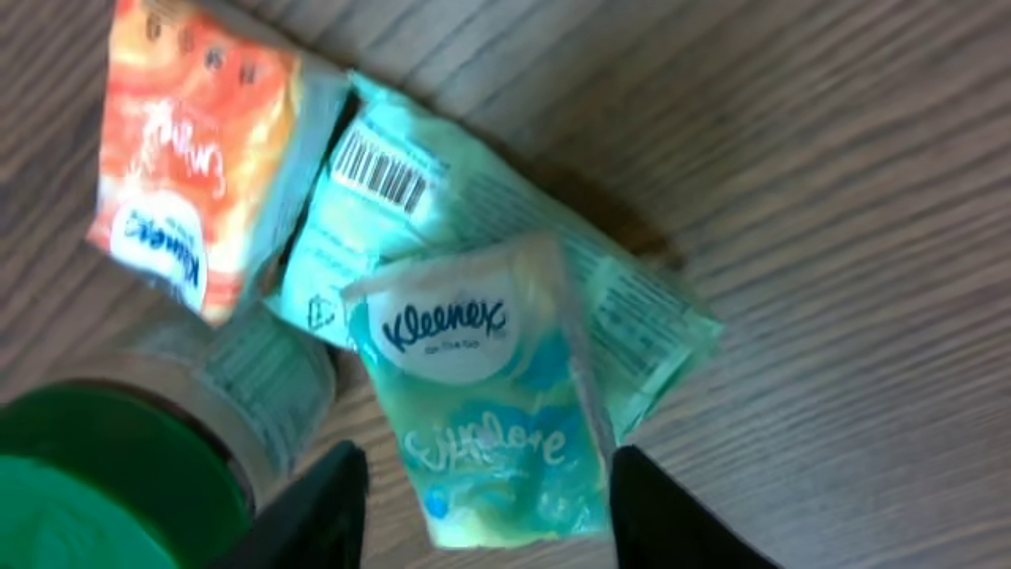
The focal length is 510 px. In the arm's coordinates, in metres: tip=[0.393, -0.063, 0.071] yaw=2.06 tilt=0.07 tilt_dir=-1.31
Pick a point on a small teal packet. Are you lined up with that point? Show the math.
Small teal packet: at (465, 321)
Where the gripper would land: (507, 400)
Offset right in the image ≈ -0.010 m
Offset up in the image ≈ 0.017 m
Image right, in the arm's axes = (cos(yaw), sin(yaw)) = (cos(2.06), sin(2.06)) = (-0.470, 0.883)
Image up, in the arm's axes = (-sin(yaw), cos(yaw)) = (-0.883, -0.470)
Move = offset right * image right + offset up * image up = -0.010 * (-0.470, 0.883) + 0.017 * (-0.883, -0.470) = (-0.010, -0.017) m
New position = tip + move = (0.393, -0.063) + (-0.010, -0.017) = (0.383, -0.080) m
Distance to move = sqrt((-0.010)^2 + (-0.017)^2) = 0.01972 m
Lined up (within 0.02 m)? 0.01972 < 0.02, so yes
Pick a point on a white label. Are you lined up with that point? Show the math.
White label: at (155, 244)
Where the gripper would land: (507, 400)
Offset right in the image ≈ -0.098 m
Offset up in the image ≈ 0.024 m
Image right, in the arm's axes = (cos(yaw), sin(yaw)) = (cos(2.06), sin(2.06)) = (-0.470, 0.883)
Image up, in the arm's axes = (-sin(yaw), cos(yaw)) = (-0.883, -0.470)
Move = offset right * image right + offset up * image up = -0.098 * (-0.470, 0.883) + 0.024 * (-0.883, -0.470) = (0.025, -0.098) m
New position = tip + move = (0.393, -0.063) + (0.025, -0.098) = (0.418, -0.161) m
Distance to move = sqrt(0.025^2 + (-0.098)^2) = 0.101 m
Lined up (within 0.02 m)? 0.101 >= 0.02, so no
